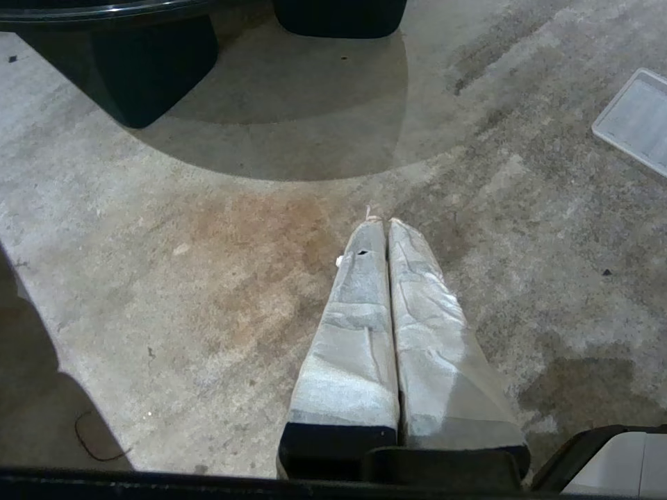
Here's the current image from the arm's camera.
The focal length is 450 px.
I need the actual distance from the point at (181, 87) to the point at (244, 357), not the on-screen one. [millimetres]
About 513 millimeters
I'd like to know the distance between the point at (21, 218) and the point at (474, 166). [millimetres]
About 786 millimeters
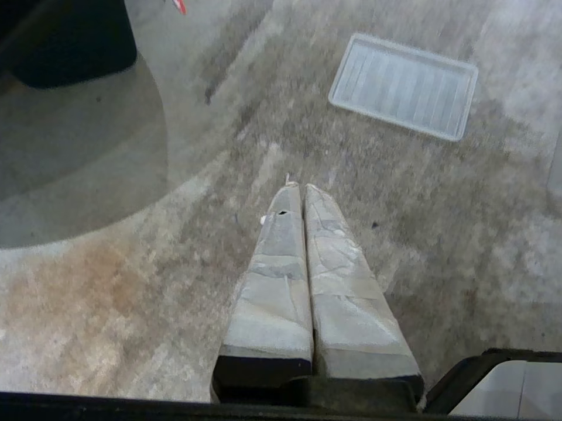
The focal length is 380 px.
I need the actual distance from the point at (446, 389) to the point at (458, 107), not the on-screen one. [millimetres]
About 553 millimeters
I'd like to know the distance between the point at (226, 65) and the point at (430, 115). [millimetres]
About 421 millimeters
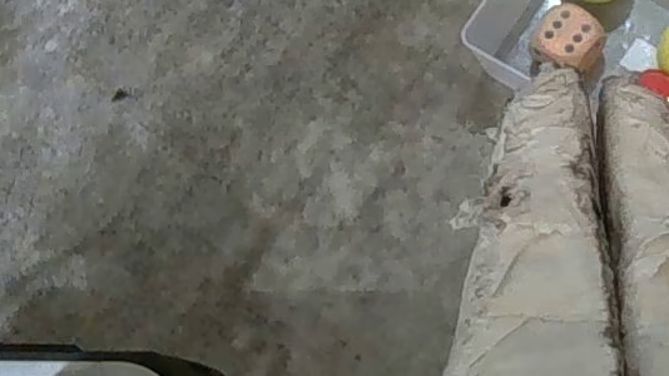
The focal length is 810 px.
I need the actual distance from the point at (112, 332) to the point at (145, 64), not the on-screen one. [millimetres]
About 233 millimeters
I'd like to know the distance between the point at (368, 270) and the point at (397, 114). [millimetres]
About 133 millimeters
